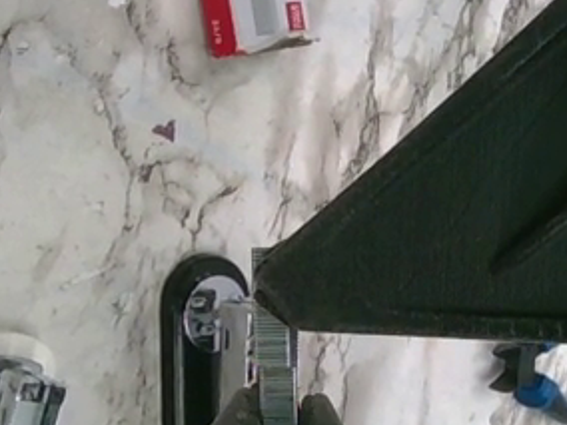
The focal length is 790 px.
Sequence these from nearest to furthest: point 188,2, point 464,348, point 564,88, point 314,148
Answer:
point 564,88, point 188,2, point 314,148, point 464,348

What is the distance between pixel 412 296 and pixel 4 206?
0.167m

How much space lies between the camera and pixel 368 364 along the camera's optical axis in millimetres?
365

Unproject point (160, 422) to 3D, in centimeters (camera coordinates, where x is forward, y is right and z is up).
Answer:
(28.8, -4.6, -7.9)

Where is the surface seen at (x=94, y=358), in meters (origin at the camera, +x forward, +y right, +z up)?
(0.269, -0.065, -0.050)

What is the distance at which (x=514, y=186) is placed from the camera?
11.4 cm

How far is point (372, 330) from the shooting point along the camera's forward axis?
11.9cm

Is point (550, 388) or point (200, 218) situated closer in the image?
point (200, 218)

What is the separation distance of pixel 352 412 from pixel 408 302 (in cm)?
25.7

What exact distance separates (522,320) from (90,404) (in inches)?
7.58

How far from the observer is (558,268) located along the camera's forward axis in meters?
0.113

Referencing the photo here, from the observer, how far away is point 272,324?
124 mm

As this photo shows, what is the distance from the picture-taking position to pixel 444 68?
386 millimetres

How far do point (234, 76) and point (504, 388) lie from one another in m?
0.237

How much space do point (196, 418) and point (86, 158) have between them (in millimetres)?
102

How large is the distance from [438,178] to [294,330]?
3.3cm

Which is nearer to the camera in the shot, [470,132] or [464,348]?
[470,132]

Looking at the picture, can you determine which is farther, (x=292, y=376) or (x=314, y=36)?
(x=314, y=36)

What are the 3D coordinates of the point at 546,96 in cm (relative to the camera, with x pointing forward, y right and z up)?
(11.3, 3.8, 1.6)

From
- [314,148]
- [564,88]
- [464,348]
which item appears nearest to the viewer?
[564,88]

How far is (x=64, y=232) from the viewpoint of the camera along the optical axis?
10.21 inches

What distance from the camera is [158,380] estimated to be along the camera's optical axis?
0.940ft

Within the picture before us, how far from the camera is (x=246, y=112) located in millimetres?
306
